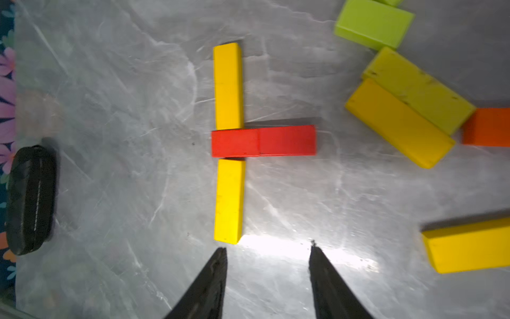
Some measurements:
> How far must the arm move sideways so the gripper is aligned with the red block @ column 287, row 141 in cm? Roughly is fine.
3 cm right
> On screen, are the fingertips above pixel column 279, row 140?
no
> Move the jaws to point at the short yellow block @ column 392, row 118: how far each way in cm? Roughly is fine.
12 cm right; 4 cm up
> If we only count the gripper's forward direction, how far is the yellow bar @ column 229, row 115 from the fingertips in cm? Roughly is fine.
14 cm
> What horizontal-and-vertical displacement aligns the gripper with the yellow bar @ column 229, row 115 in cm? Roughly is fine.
4 cm left; 4 cm up
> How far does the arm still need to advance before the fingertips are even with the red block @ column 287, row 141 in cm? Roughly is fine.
11 cm
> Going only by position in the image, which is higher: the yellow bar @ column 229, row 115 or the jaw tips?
the yellow bar @ column 229, row 115
